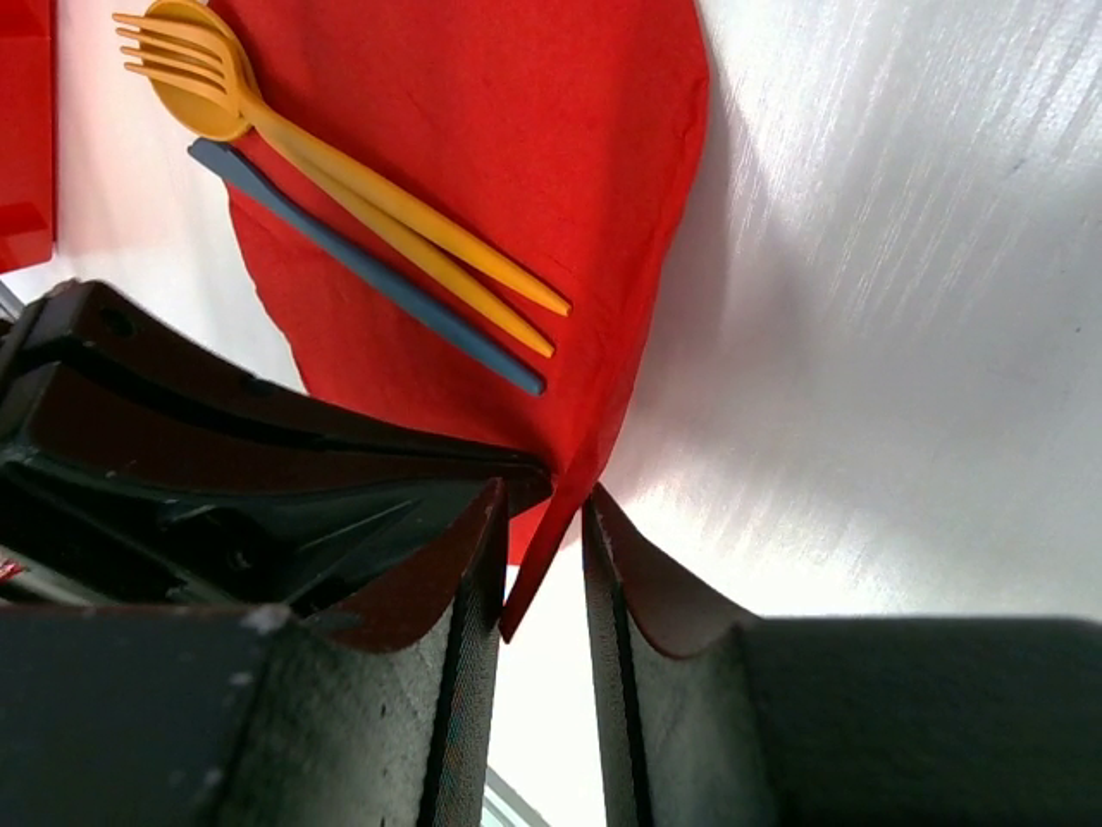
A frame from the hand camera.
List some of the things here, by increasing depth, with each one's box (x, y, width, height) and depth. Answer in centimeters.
- yellow spoon: [114, 0, 456, 315]; 21.6 cm
- dark blue knife: [188, 138, 356, 257]; 24.2 cm

